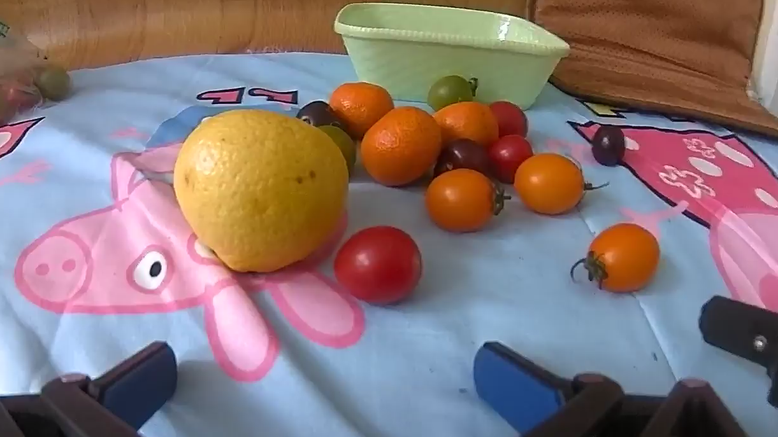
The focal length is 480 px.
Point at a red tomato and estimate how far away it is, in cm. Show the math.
Position in the image: (378, 264)
Opposite edges: (346, 240), (414, 289)
Size in the image = sqrt((414 - 346)^2 + (289 - 240)^2) = 84 px
Actual size ≈ 2.9 cm
Distance = focal length * actual size / size in the image = 480 * 2.9 / 84 = 16.6 cm
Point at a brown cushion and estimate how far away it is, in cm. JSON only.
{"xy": [652, 11], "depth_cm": 41.1}
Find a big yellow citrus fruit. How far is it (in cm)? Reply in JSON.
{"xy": [261, 191], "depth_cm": 15.0}
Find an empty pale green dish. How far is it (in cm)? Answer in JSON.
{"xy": [448, 53], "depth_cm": 28.9}
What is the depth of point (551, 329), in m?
0.157
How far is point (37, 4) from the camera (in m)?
0.438
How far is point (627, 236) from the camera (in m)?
0.164
